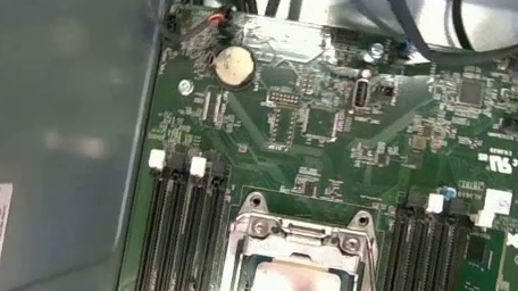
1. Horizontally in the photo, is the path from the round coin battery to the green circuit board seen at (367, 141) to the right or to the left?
right
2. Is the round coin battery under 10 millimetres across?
no
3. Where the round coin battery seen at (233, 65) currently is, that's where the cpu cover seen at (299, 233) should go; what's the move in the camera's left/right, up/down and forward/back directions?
33 millimetres left; 85 millimetres up; 4 millimetres forward
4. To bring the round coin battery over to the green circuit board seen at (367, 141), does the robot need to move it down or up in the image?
down
